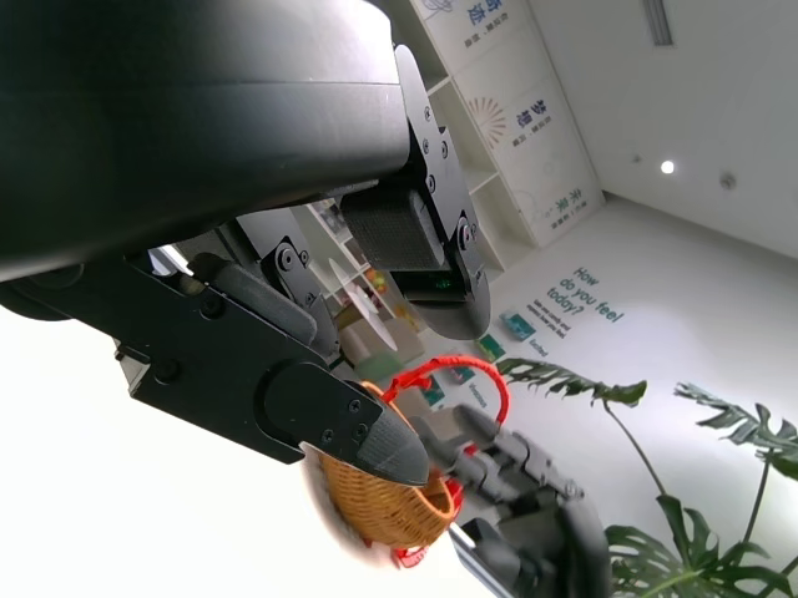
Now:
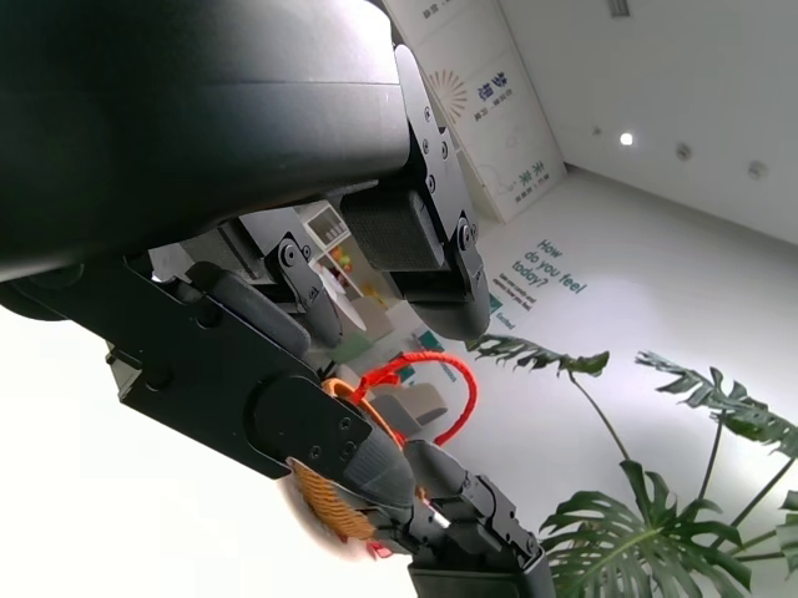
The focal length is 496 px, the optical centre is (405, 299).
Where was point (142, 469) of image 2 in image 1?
[177, 448]
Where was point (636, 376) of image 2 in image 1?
[675, 410]
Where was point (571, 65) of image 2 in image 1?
[612, 93]
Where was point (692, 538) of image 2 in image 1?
[736, 584]
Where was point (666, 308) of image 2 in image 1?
[708, 340]
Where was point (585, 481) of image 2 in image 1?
[619, 515]
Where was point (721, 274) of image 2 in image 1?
[767, 307]
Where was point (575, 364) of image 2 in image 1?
[610, 393]
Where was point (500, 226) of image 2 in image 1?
[535, 252]
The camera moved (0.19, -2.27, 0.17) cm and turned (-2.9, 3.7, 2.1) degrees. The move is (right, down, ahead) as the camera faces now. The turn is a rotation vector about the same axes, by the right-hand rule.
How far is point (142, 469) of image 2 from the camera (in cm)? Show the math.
Match in image 1: (177, 448)
Lens distortion: small
Without the rotation = (177, 448) rotated by (2.9, -3.7, -2.1) degrees = (146, 434)
Disparity in y = 434 - 469 = -35 px
Pixels from centre = 434 - 299 = 135 px
Depth = (focal length * move down - pixels from centre * move ahead) / disparity = (496 * (-2.27) - 135 * 0.17) / (-35) = (-1125.92 - 22.95) / (-35) = -1148.87 / (-35) = 32.8 cm
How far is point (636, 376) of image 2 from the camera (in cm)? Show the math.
Match in image 1: (675, 410)
Lens distortion: small
Without the rotation = (675, 410) rotated by (2.9, -3.7, -2.1) degrees = (636, 372)
Disparity in y = 372 - 376 = -4 px, too small to triangulate
Depth ≈ 270.8 cm
